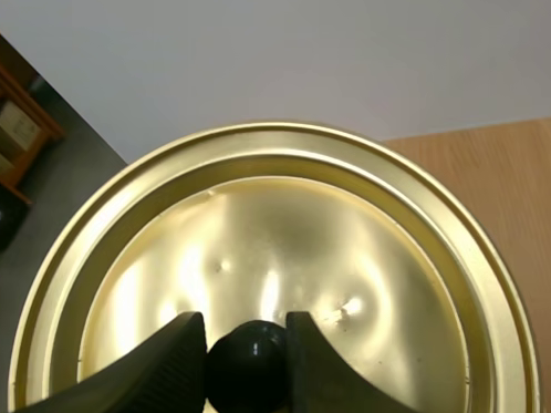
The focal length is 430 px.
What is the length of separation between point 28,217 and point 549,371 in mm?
2335

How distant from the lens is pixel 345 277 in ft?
0.464

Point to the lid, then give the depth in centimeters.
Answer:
[373,244], 14.2 centimeters

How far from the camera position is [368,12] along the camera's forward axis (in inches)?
15.55

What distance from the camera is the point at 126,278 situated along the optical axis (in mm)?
155

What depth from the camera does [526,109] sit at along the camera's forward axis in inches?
17.60

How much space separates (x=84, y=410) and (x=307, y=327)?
0.055 m

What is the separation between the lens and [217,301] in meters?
0.146

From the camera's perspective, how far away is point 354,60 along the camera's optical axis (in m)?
0.437

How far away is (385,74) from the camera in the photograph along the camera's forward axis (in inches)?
17.50

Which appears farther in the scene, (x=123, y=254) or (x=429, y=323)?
(x=123, y=254)

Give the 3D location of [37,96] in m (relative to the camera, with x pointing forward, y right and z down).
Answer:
(3.012, -1.630, -0.749)

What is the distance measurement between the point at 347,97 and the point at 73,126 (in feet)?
8.111

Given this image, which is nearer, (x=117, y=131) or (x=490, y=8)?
(x=490, y=8)

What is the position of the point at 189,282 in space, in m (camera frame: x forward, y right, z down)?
(0.150, -0.030, 0.027)

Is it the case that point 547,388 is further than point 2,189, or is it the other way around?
point 2,189

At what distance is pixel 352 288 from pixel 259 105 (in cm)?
39.7

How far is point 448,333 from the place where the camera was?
13.1cm
